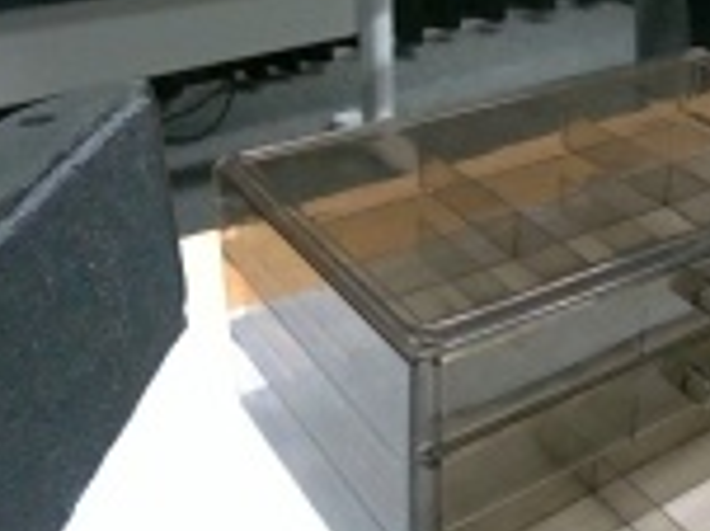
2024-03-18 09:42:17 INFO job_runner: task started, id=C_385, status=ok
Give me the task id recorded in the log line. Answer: The task id is C_385.
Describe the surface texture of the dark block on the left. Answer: It is dark grey with a fine, speckled, grainy surface.
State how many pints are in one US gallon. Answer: Eight pints
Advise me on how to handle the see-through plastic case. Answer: Support it underneath and keep it level.
What's the camera's distance to the point at (590, 448)? [centimeters] Answer: 30.9
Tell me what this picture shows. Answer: A clear, brownish plastic drawer case with divided compartments stands on a bright white surface beside a dark grey block.
